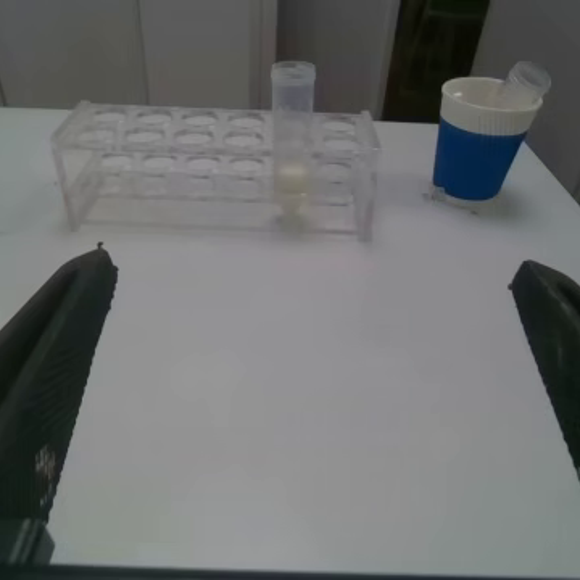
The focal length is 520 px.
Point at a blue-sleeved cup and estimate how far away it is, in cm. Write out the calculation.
Position in the image: (487, 120)
Edge pixels: (481, 201), (493, 79)
Size in the image = sqrt((493 - 481)^2 + (201 - 79)^2) = 123 px
Actual size ≈ 10.2 cm
Depth = focal length * actual size / size in the image = 520 * 10.2 / 123 = 43.1 cm
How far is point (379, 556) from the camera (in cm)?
22.7
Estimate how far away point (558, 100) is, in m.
1.436
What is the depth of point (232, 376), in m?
0.303
